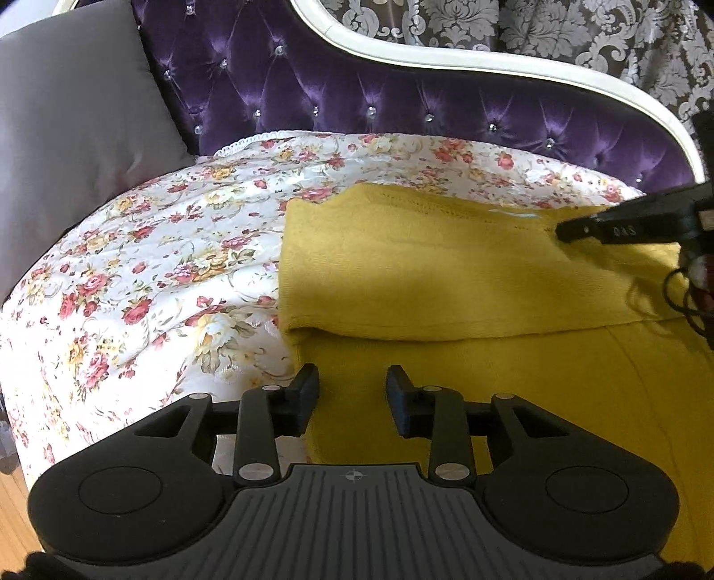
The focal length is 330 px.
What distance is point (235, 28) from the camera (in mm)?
372

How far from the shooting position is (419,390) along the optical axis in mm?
102

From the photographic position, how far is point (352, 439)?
0.129 m

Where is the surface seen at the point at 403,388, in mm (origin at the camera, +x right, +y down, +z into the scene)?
(17, 30, 107)

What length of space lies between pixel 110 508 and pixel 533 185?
44.5 cm

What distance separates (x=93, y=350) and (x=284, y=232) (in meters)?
0.161

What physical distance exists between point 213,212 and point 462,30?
1.491 feet

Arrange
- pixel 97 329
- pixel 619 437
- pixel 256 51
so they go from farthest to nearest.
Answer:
pixel 256 51 → pixel 97 329 → pixel 619 437

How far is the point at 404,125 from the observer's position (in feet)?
1.484

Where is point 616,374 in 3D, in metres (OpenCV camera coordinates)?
(0.153, 0.044, 0.145)

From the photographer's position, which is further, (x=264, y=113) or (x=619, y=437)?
(x=264, y=113)

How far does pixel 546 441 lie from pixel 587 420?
100 mm

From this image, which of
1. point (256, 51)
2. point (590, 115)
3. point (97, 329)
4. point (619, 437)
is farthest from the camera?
point (256, 51)

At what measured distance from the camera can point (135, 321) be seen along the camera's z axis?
182 mm

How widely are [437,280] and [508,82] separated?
396 mm

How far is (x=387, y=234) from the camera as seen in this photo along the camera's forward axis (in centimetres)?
22.5

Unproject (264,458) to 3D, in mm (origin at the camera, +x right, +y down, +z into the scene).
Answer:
(-19, 35, 65)

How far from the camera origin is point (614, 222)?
162 millimetres

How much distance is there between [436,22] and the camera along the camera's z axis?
1.242ft

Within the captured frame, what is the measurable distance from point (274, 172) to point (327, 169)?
6.4 cm

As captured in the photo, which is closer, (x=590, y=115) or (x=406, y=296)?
(x=406, y=296)

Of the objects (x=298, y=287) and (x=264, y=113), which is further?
(x=264, y=113)

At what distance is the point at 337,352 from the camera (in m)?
0.161
